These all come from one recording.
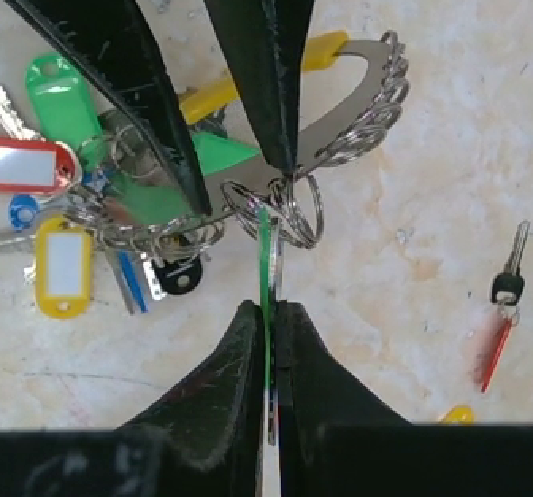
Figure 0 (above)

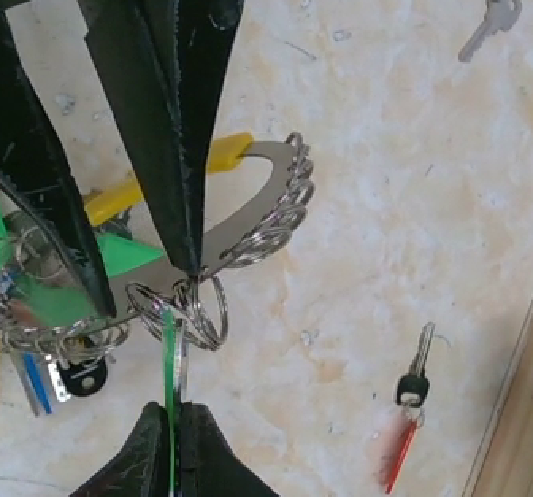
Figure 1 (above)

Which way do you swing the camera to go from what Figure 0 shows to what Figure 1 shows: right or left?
Right
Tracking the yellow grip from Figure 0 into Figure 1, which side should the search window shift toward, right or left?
Left
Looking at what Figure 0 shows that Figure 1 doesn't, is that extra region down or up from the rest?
Down
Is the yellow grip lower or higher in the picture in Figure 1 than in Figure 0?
Lower
